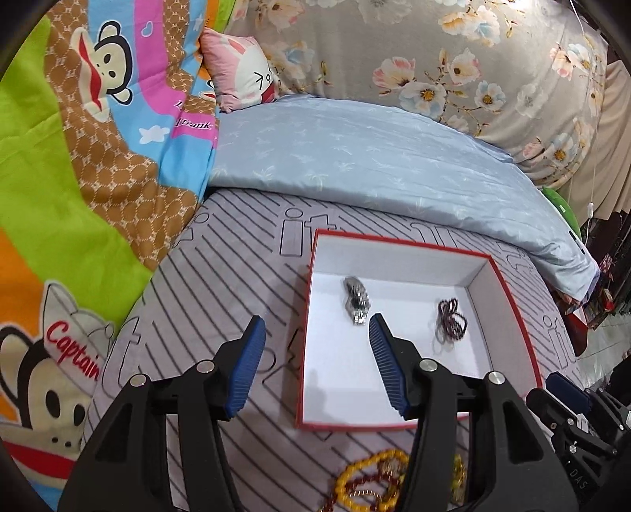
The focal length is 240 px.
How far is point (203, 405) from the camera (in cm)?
5.6
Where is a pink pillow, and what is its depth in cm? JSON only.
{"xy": [240, 75], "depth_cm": 63.4}
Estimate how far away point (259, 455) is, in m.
0.141
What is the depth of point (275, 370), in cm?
19.8
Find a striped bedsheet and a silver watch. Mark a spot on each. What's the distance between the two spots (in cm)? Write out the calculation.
Striped bedsheet: at (221, 291), depth ~ 25.0 cm
Silver watch: at (357, 301), depth ~ 24.9 cm
Difference across the image ~ 14.7 cm
Depth difference = 25.0 - 24.9 = 0.1 cm
Straight-line distance = sqrt(difference across the image**2 + depth difference**2) = sqrt(14.7**2 + 0.1**2) = 14.7 cm
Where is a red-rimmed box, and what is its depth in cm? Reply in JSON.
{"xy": [508, 299], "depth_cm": 20.9}
